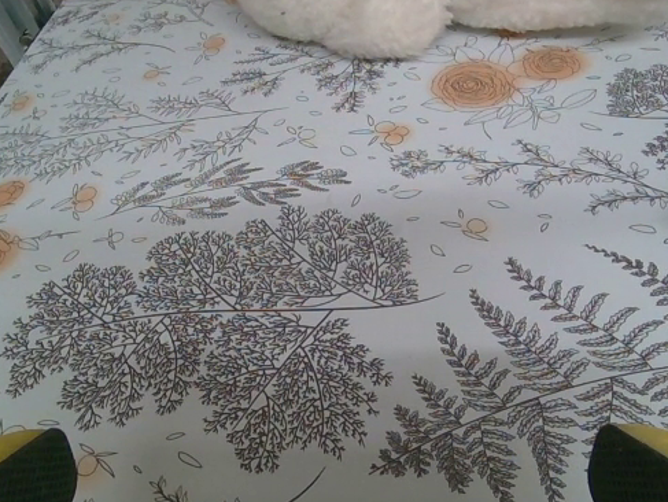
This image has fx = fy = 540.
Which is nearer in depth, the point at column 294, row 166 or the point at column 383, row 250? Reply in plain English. The point at column 294, row 166 and the point at column 383, row 250 differ in depth, and the closer of them is the point at column 383, row 250.
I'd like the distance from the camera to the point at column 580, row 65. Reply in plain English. The range from the camera to the point at column 580, row 65 is 26.5 centimetres.
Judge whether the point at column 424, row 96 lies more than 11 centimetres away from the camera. yes
